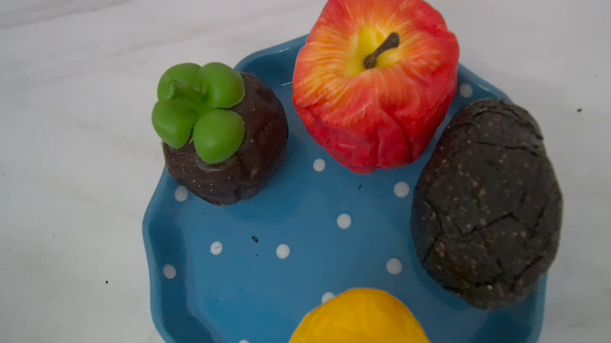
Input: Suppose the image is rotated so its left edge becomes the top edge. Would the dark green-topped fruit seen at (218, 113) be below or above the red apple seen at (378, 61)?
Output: above
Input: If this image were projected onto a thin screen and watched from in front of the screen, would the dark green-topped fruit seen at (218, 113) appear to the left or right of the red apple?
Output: left
